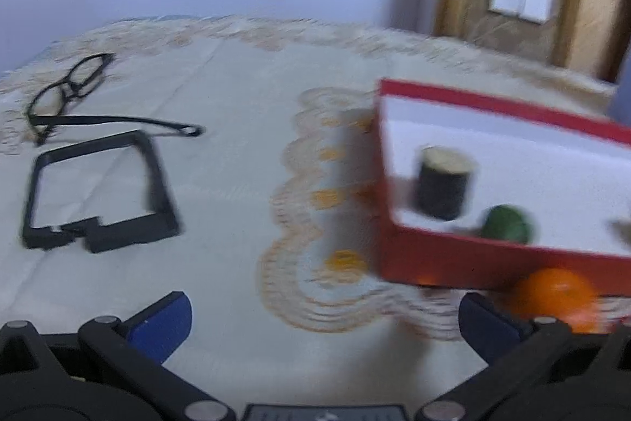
How far would I have to move to get from the dark cylinder near (444, 190) to the red tray near (464, 259) in a straight line?
(A) 3.3 centimeters
(B) 2.1 centimeters
(C) 5.2 centimeters
C
The dark cylinder near (444, 190) — real length?
(A) 1.2 centimeters
(B) 4.2 centimeters
(C) 2.2 centimeters
(D) 7.9 centimeters
B
The red tray near (464, 259) or the dark cylinder near (444, 190), farther from camera?
(A) the dark cylinder
(B) the red tray
A
